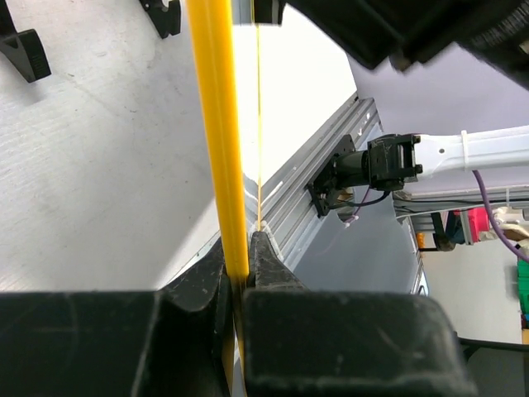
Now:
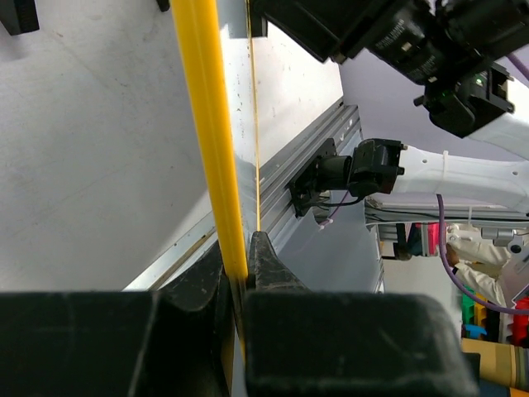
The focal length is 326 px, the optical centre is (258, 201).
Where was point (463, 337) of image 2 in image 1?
[524, 328]
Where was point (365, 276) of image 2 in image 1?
[401, 271]
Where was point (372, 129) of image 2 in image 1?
[392, 121]
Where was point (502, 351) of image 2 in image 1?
out of view
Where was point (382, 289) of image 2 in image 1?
[424, 283]
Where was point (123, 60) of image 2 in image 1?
[130, 89]
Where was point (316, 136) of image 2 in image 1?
[333, 134]
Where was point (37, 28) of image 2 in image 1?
[49, 73]
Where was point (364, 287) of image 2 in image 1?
[400, 282]
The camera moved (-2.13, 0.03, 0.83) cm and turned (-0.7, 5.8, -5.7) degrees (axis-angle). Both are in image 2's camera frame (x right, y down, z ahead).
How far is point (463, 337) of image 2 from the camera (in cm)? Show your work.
In image 1: (524, 328)
Lens distortion: small
Corrected for the turn = (524, 328) rotated by (0.7, -5.8, 5.7) degrees = (460, 337)
Shift in x = 460 − 463 = -3 px, too small to triangulate
Depth ≈ 244.5 cm
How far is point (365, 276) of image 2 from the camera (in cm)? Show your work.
In image 1: (401, 271)
Lens distortion: small
Corrected for the turn = (401, 271) rotated by (0.7, -5.8, 5.7) degrees = (356, 276)
Shift in x = 356 − 365 = -9 px, too small to triangulate
Depth ≈ 91.3 cm
